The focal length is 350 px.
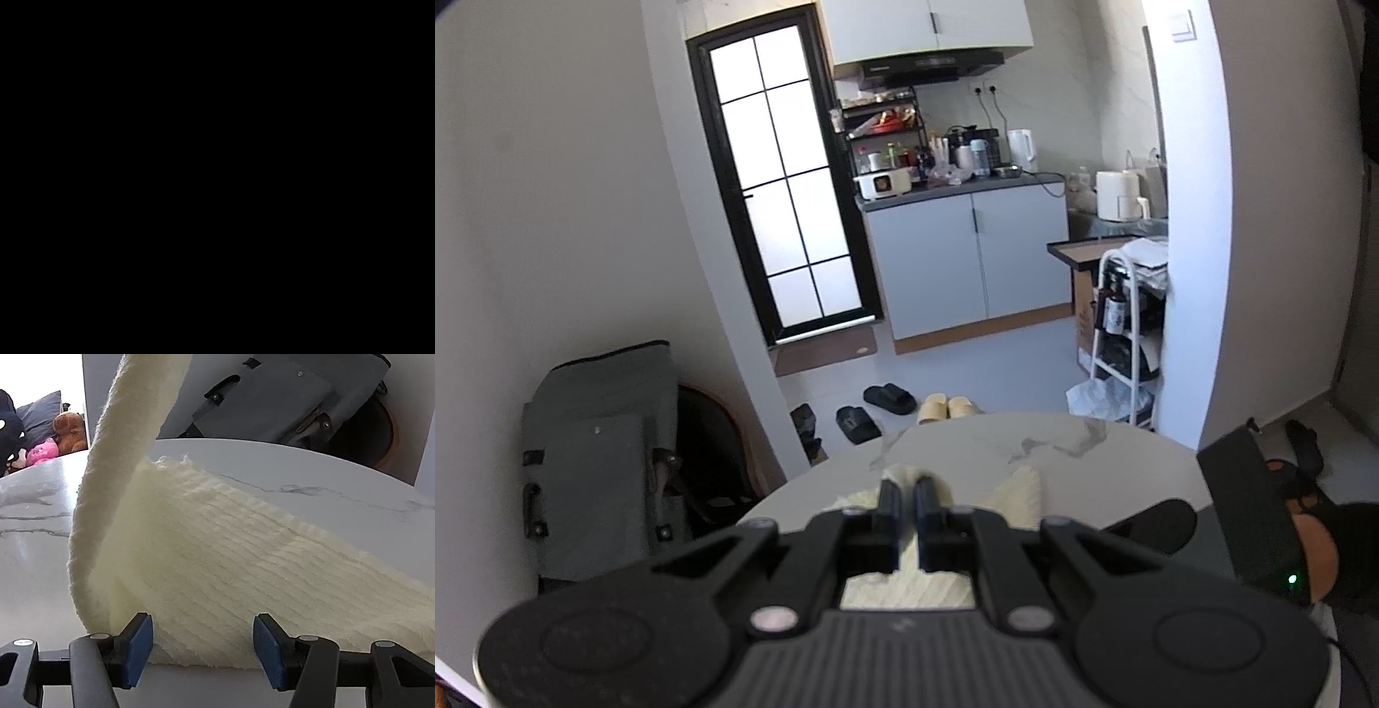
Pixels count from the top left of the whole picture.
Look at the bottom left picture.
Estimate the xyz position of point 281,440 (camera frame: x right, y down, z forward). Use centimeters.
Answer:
(12.8, -17.8, 67.0)

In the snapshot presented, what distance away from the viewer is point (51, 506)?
0.916ft

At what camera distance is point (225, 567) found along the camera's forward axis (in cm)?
19.8

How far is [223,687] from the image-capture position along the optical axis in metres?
0.148

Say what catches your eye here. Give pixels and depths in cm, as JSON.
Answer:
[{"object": "cream towel", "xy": [257, 559], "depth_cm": 20.6}]

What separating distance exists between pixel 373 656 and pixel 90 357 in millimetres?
869

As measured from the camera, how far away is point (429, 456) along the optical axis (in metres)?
0.673

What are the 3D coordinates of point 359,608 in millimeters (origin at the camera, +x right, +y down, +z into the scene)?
(78, 42, 178)

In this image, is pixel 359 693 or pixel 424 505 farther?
pixel 424 505

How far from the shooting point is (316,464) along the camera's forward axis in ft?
1.213

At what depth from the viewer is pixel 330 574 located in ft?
0.649

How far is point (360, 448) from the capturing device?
2.126 feet

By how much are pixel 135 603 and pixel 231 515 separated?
10.2 centimetres

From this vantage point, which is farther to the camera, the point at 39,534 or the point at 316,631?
the point at 39,534

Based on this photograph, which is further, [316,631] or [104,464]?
[316,631]

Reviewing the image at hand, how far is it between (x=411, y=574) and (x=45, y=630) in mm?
236

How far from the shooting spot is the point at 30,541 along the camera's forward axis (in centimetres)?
23.5

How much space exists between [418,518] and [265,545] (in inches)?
6.75
